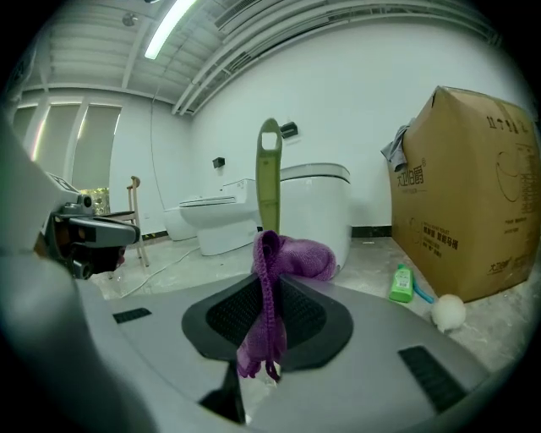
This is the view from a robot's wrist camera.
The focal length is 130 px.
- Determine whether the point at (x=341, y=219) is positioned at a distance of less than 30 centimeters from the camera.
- No.
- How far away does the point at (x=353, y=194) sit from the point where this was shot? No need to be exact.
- 94 centimeters.
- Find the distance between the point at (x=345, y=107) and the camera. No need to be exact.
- 83 centimeters.
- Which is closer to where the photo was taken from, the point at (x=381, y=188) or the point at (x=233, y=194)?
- The point at (x=381, y=188).
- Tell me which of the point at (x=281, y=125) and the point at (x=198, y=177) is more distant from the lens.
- The point at (x=198, y=177).
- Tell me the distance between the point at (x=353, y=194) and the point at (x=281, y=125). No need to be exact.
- 99 centimeters.
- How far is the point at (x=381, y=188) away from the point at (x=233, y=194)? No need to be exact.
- 129 centimeters.
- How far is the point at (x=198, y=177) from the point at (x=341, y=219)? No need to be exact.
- 247 centimeters.
